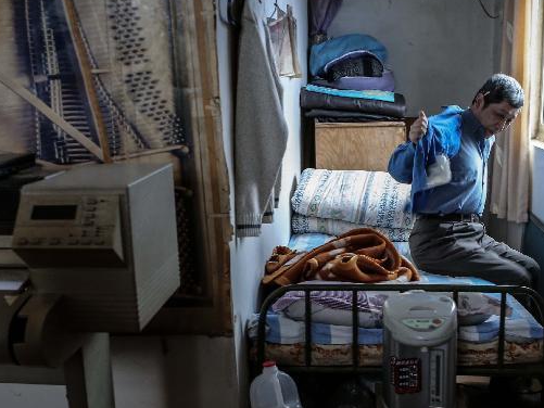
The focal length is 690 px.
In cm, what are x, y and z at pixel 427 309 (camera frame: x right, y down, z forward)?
(52, 35, 226)

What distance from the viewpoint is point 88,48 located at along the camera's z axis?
6.82 ft

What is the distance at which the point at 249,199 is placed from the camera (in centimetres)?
230

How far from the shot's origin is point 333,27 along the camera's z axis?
5.67 metres

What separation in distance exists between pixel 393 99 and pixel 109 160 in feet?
10.6

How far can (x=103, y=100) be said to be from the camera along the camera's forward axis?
2104mm

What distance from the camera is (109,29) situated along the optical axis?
6.76 ft

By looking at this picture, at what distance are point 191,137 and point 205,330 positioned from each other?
620 mm

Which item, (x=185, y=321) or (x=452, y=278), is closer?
(x=185, y=321)

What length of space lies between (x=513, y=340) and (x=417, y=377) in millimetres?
467

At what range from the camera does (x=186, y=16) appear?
2.01 m

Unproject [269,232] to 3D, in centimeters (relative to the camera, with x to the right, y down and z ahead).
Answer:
(-1, 14, 330)

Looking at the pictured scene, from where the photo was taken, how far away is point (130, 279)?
1.60 metres

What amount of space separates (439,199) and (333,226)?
30.0 inches

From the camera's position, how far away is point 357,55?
5328mm

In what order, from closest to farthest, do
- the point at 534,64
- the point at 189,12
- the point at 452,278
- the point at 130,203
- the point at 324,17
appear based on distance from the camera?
the point at 130,203 < the point at 189,12 < the point at 452,278 < the point at 534,64 < the point at 324,17

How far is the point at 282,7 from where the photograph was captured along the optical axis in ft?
12.2

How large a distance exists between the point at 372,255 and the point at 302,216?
3.49 ft

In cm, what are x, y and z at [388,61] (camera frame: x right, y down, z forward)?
(95, -116, 563)

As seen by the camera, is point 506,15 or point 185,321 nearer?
point 185,321

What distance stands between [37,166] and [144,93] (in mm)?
405

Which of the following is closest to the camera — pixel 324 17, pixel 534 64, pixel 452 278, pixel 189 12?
pixel 189 12
